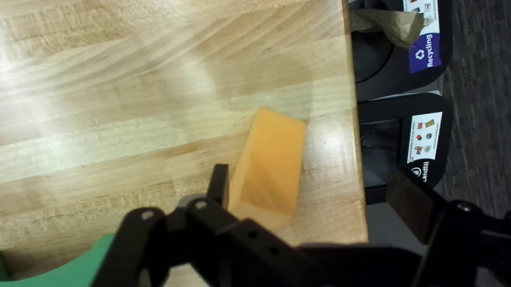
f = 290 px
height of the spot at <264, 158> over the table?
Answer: About 3.3 cm.
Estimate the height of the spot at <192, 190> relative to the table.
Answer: About 0.0 cm.
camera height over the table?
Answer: About 21.6 cm.
